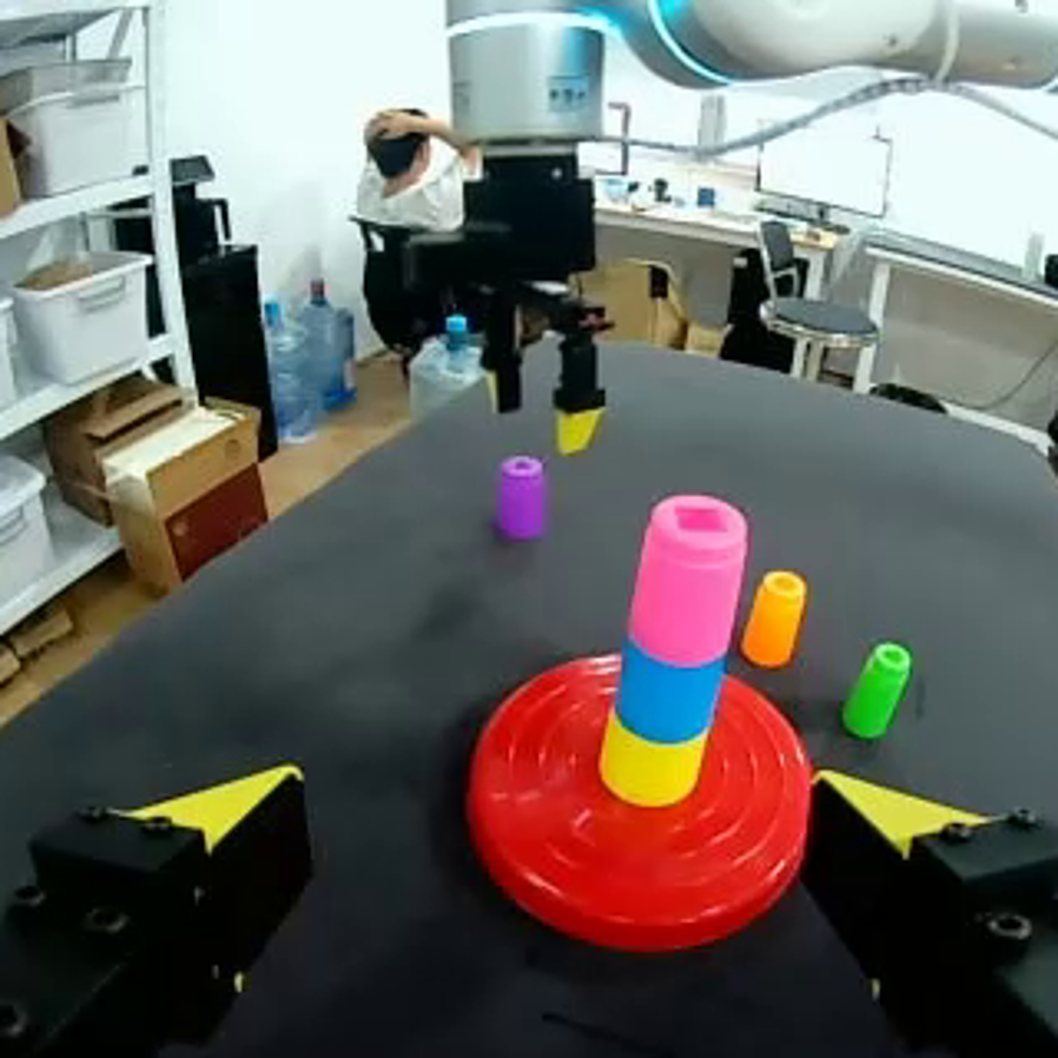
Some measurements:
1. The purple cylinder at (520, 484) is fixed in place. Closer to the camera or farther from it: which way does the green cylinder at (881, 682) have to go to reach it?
farther
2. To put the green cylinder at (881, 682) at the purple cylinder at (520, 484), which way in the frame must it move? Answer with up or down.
up
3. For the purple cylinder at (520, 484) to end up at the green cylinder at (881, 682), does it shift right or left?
right
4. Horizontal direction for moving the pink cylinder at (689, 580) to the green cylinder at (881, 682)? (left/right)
right
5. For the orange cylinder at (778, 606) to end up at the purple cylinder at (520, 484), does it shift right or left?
left
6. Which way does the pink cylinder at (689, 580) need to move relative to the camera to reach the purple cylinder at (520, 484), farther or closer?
farther
